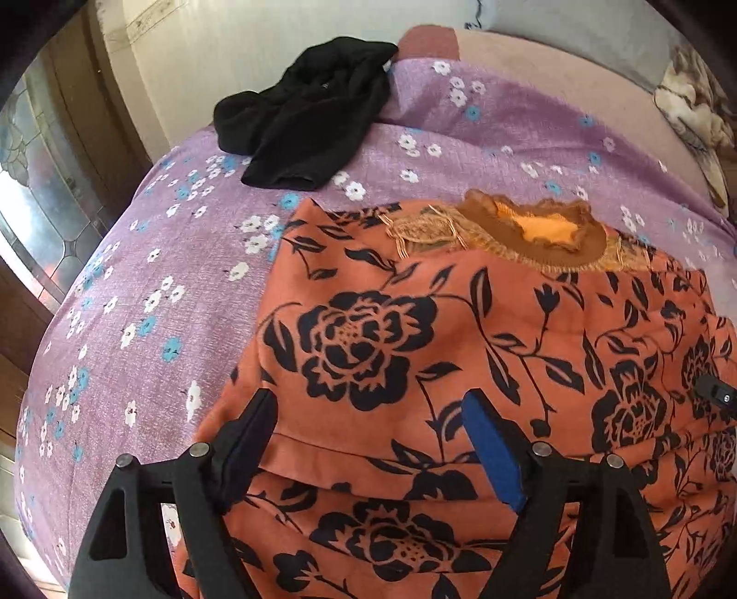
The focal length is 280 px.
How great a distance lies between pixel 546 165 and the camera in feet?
0.91

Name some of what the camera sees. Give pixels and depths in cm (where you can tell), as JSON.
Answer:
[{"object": "purple flowered bedsheet", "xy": [152, 257], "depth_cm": 26.2}, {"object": "black garment", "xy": [303, 120], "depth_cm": 28.0}, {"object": "glass door", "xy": [41, 194]}]

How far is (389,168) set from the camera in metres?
0.29

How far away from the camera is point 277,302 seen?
0.16 metres

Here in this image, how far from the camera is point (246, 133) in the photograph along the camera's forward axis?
0.28 meters

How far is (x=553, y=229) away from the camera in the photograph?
0.20 m

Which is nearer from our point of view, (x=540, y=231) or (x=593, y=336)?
(x=593, y=336)

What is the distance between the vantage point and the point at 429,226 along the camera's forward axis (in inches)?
8.11

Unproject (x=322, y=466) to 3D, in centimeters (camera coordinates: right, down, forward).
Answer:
(-2.1, 6.9, 11.5)

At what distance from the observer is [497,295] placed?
0.498 feet

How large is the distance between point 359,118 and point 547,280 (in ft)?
1.01

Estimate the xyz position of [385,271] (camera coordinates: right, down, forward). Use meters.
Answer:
(0.012, -0.030, 0.184)

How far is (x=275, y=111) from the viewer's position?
27.6 centimetres

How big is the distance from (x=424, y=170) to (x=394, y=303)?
0.21 m

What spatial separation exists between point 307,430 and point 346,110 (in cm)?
37.3

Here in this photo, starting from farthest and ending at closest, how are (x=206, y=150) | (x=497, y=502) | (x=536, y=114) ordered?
(x=206, y=150)
(x=536, y=114)
(x=497, y=502)

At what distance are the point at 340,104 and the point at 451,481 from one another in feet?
1.34

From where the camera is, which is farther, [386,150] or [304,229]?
[386,150]
